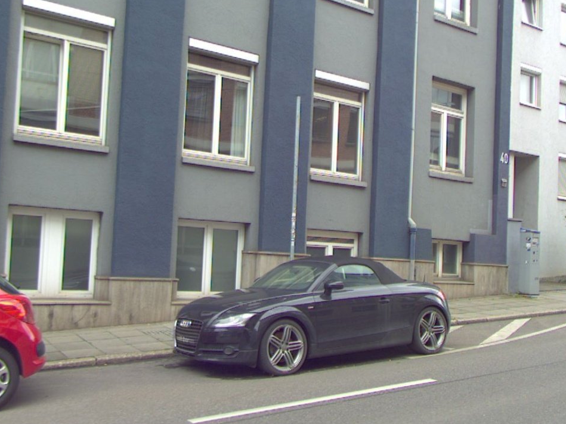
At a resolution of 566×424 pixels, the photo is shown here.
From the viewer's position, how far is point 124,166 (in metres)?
10.0

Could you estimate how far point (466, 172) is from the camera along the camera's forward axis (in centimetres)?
1557

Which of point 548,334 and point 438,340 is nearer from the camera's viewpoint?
point 438,340

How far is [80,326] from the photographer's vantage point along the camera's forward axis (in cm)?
942

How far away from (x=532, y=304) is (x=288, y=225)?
6.05 m

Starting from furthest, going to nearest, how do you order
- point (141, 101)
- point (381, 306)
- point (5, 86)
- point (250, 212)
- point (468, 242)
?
point (468, 242) → point (250, 212) → point (141, 101) → point (5, 86) → point (381, 306)

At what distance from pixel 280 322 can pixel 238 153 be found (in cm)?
569

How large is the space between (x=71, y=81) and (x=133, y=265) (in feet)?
10.7

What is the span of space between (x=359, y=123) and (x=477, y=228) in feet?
14.8

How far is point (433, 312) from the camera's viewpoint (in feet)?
27.7

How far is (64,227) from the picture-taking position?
33.1ft

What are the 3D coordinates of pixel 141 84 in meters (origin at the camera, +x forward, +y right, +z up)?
(10.19, -2.50, 2.16)

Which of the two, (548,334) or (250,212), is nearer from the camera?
(548,334)

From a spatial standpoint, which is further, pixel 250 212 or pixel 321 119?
pixel 321 119

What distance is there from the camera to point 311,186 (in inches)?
495

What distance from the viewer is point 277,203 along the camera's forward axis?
11.9m

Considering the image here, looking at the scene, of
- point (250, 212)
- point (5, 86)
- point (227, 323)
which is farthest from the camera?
point (250, 212)

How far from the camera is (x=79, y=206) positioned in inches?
384

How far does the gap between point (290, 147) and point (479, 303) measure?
556 cm

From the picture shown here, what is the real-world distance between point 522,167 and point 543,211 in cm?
167

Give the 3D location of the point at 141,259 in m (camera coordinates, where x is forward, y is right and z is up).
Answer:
(10.15, -2.50, -0.80)

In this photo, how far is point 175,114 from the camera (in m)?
10.8

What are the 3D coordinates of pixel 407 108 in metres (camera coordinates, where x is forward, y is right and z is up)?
(14.03, 2.86, 2.33)
